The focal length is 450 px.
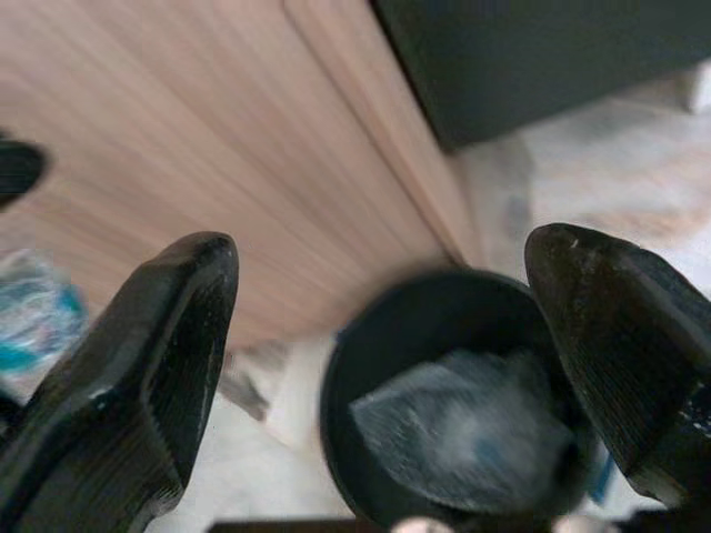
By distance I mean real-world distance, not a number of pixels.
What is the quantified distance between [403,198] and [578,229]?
1.078ft

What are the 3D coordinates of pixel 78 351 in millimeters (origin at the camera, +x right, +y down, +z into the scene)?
(-36, 12, 60)

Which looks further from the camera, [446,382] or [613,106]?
[613,106]

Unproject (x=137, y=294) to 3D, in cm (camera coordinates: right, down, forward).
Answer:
(-3.2, 0.5, 6.8)

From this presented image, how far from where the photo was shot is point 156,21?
257mm

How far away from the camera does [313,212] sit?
1.410ft

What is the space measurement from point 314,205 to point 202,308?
13.81 inches

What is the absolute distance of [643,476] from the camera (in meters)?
0.066

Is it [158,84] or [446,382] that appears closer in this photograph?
[158,84]

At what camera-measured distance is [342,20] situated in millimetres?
314

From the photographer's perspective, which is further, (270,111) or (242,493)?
(242,493)

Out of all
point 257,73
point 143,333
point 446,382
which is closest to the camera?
point 143,333

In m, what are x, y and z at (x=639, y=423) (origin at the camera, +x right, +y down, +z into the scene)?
(0.043, 0.024, 0.066)

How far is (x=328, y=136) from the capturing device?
0.343m

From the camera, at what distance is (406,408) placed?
23.22 inches

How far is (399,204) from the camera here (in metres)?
0.428

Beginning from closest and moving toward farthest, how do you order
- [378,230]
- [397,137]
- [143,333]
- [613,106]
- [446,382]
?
[143,333], [397,137], [378,230], [446,382], [613,106]

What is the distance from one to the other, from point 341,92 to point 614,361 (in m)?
0.278

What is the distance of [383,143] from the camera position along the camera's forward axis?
0.356 m

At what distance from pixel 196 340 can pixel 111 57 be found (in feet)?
0.893

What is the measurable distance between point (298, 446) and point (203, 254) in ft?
2.861

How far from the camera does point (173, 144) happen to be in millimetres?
341

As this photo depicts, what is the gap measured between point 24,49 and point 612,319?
1.090 feet
